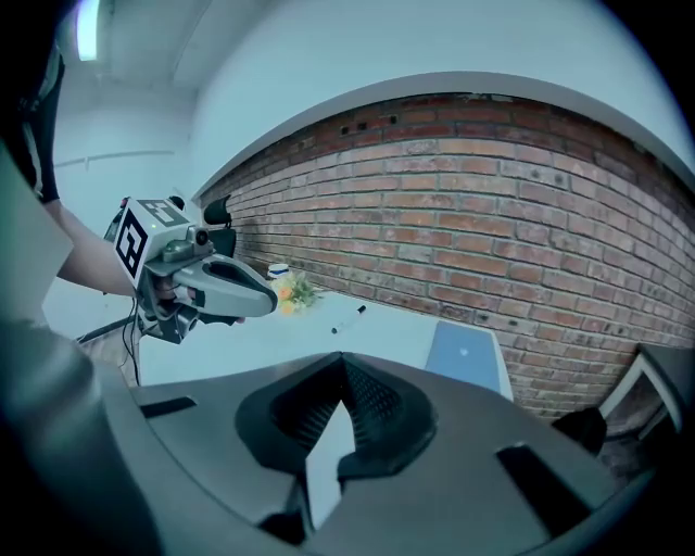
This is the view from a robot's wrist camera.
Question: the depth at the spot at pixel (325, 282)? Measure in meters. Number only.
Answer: 0.784

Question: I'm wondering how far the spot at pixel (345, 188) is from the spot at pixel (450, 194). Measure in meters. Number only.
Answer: 0.378

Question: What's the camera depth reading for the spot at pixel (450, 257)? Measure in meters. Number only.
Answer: 0.471

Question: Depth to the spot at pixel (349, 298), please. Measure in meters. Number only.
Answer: 0.570

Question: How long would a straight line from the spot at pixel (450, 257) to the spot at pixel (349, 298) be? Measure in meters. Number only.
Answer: 0.362

